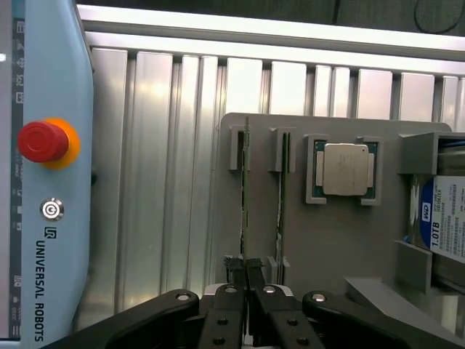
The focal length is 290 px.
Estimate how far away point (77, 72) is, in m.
0.211
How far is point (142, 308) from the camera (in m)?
0.091
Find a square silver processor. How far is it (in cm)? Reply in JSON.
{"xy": [346, 161], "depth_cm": 23.7}
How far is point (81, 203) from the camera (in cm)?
21.7
